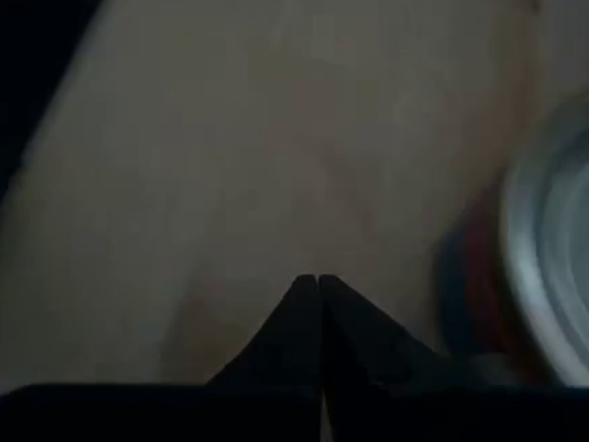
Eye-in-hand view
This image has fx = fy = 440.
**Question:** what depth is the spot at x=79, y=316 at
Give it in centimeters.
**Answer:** Maybe 11.4cm.

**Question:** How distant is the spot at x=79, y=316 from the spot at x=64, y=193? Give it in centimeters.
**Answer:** Roughly 3.7cm.

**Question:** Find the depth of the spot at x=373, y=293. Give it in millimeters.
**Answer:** The depth is 124mm.

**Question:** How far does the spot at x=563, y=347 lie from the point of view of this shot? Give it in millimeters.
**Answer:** 81mm or so.

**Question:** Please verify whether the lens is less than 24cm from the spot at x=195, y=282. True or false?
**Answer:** True

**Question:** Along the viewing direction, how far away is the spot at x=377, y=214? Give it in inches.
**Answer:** Close to 5.2in.

